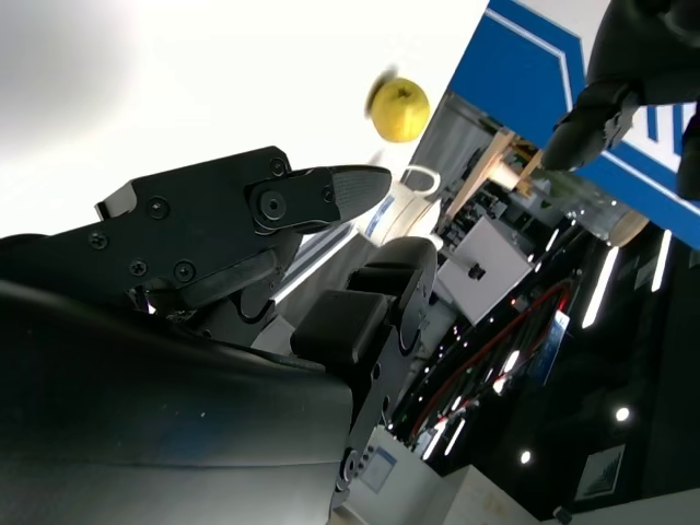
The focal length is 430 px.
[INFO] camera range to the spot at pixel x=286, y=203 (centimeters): 8.8
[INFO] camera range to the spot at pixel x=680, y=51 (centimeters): 23.0
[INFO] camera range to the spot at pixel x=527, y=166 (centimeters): 153.8
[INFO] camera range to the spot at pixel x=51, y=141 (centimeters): 19.1
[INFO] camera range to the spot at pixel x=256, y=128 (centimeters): 31.4
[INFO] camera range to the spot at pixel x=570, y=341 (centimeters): 446.7
